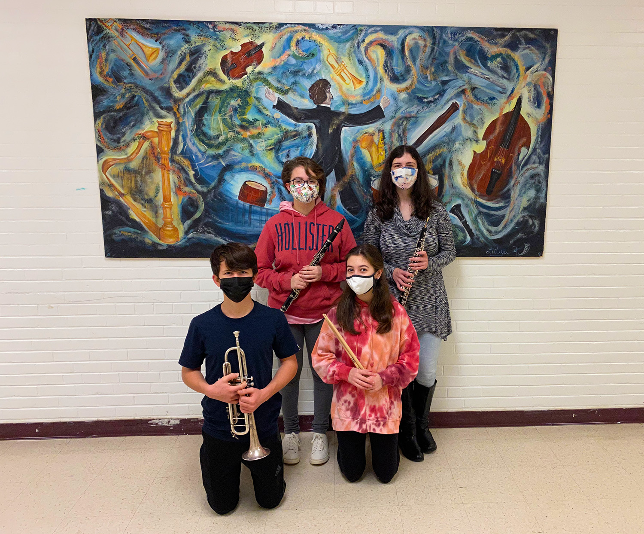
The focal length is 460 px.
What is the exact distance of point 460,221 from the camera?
265 cm

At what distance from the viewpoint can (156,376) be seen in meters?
2.72

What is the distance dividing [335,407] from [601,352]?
176 cm

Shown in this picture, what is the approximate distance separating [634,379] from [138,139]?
3251 millimetres

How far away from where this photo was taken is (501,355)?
9.16 feet

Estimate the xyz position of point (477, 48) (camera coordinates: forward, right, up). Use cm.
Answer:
(251, 85, 119)

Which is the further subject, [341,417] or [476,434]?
[476,434]

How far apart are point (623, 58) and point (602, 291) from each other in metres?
1.31

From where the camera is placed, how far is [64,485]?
2.27 meters

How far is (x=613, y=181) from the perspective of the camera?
8.71 feet

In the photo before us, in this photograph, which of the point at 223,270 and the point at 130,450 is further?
the point at 130,450

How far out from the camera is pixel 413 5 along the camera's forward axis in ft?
8.12

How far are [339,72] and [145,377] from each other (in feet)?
6.76

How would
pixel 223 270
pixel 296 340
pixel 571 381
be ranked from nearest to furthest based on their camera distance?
pixel 223 270
pixel 296 340
pixel 571 381

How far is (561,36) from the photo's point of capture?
253 cm

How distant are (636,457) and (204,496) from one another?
7.43ft

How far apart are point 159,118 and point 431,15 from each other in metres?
1.57

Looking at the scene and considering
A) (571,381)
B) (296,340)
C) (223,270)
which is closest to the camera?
(223,270)

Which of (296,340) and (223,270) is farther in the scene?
(296,340)

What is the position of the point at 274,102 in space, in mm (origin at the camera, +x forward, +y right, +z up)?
(2510, -260, 897)

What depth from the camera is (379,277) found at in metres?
2.14

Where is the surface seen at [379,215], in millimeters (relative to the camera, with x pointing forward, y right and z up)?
(2477, 308, 279)

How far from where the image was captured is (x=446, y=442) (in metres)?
2.63
